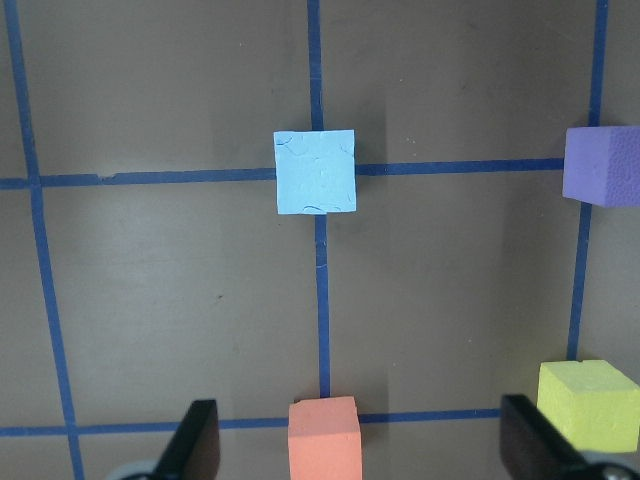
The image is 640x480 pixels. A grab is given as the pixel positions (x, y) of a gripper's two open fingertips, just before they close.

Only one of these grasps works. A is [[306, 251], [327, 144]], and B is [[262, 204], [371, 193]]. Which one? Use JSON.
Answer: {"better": "B", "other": "finger_hits_object"}

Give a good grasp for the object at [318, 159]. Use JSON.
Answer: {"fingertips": [[266, 173], [364, 168]]}

